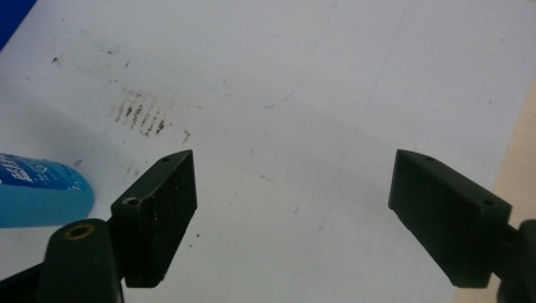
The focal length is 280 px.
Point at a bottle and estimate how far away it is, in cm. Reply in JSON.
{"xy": [43, 192], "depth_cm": 23.3}
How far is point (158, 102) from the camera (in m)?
0.30
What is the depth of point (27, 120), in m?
0.33
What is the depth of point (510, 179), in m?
0.23
